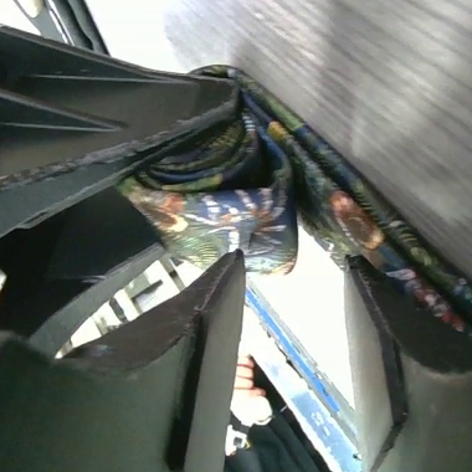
**What's the left-right separation from the fingertips to the fabric near (232, 188) (m)? Positive means left.**
0.017

**Along the line the hand is pointing, how far ahead of the fingertips does the fabric near (232, 188) lie (m)?**
0.013

